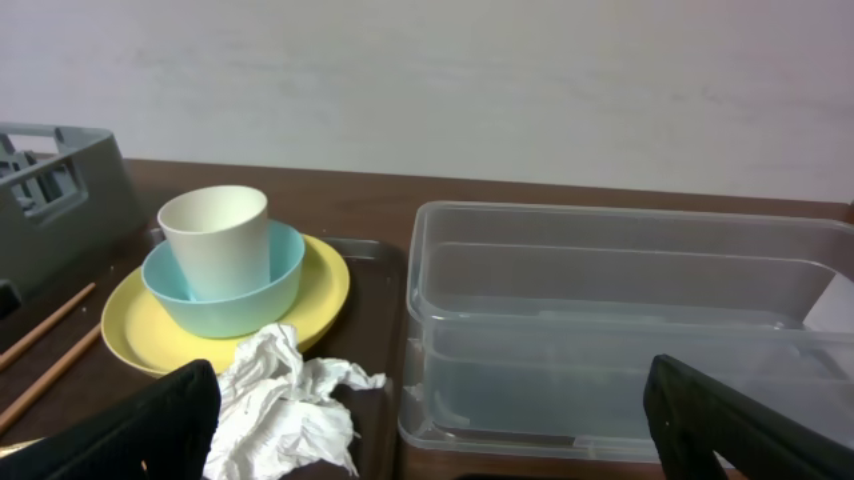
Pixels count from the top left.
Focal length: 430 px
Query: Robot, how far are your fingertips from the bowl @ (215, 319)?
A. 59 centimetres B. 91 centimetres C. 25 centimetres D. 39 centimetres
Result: C
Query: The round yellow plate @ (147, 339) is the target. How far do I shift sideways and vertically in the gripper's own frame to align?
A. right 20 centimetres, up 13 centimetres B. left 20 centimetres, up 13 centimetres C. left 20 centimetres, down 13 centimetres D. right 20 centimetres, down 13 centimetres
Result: C
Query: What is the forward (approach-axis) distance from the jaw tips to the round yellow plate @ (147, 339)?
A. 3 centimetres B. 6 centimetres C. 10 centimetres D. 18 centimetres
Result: D
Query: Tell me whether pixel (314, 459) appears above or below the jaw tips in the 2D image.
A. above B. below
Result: B
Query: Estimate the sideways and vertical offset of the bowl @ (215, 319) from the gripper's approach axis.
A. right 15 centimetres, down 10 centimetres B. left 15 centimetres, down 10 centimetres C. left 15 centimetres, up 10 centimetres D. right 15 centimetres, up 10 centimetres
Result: B
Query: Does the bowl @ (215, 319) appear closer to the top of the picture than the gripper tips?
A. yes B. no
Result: A
